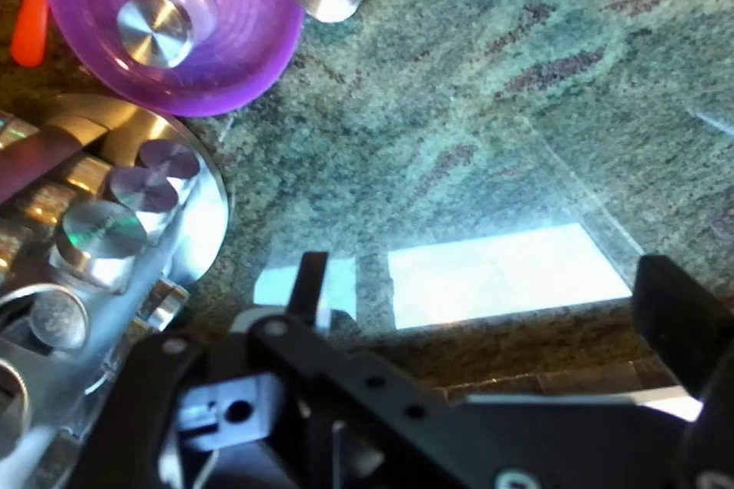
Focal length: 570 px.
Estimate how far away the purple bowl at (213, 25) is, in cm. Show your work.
Physical size ~ 18.0 cm
Endpoints: (58, 25), (300, 25)
Size in the image = 300 - 58 = 242 px
Depth = focal length * physical size / size in the image = 570 * 18.0 / 242 = 42.4 cm
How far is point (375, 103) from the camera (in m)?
0.473
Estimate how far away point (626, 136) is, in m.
0.493
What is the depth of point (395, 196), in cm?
51.4
